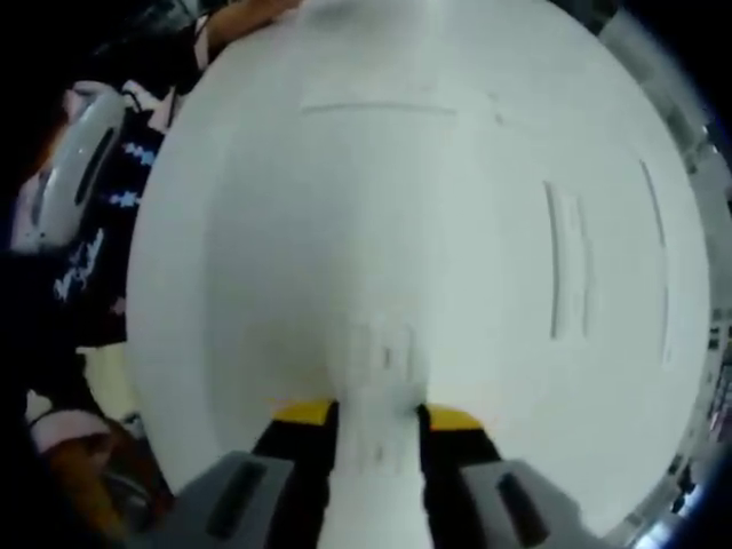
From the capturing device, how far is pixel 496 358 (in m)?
0.112

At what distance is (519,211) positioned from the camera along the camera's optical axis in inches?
4.53

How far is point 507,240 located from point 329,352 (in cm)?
11.1

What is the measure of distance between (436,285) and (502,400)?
0.077 m

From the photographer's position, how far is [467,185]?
0.117 meters

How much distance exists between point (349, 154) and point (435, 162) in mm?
48

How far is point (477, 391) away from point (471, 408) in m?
0.011

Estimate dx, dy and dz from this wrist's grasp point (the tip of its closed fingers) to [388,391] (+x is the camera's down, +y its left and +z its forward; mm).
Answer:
(-5, 4, -14)

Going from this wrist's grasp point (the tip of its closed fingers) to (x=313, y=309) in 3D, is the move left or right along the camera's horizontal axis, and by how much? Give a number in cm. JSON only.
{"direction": "left", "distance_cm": 4.1}

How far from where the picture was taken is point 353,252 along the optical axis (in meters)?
0.118

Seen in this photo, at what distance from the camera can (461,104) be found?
0.119m

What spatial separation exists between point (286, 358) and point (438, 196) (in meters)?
0.117

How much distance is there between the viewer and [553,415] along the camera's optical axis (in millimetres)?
109

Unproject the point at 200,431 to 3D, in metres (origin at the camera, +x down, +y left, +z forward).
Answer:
(0.102, 0.125, 0.117)

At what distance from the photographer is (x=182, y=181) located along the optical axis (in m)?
0.125

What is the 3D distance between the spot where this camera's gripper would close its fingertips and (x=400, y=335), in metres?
0.036

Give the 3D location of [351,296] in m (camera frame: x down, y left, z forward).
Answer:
(0.003, 0.011, 0.117)

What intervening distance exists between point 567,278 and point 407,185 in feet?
0.365

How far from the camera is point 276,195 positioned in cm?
12.1

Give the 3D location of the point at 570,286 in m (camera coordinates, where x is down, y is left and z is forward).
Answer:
(-0.003, -0.120, 0.111)

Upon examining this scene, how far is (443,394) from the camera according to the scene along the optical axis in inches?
4.44

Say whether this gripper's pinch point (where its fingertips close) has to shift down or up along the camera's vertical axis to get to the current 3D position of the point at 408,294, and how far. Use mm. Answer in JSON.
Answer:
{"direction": "up", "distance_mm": 54}
